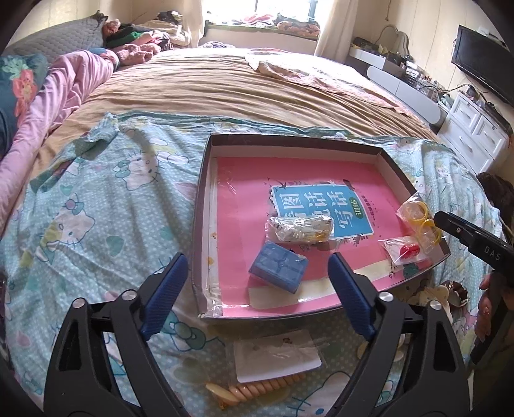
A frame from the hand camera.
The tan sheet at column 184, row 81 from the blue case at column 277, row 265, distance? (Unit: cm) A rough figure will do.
roughly 63 cm
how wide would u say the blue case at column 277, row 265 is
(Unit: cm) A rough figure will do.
roughly 4 cm
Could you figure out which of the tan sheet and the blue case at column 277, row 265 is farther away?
the tan sheet
